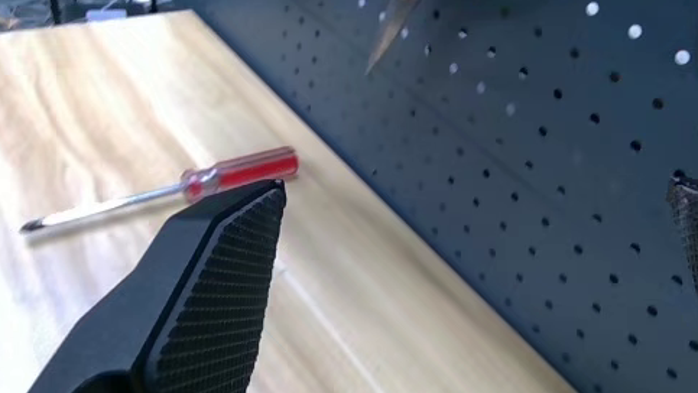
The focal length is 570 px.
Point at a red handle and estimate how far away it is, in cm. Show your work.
Position in the image: (268, 165)
Edges: (184, 187), (297, 158)
Size in the image = √((297 − 184)² + (187 − 158)²) = 117 px
Physical size ≈ 8.3 cm
Distance = focal length × physical size / size in the image = 570 × 8.3 / 117 = 40.4 cm
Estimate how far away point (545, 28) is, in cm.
29.2
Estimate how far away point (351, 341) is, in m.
0.342
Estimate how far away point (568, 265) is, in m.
0.328
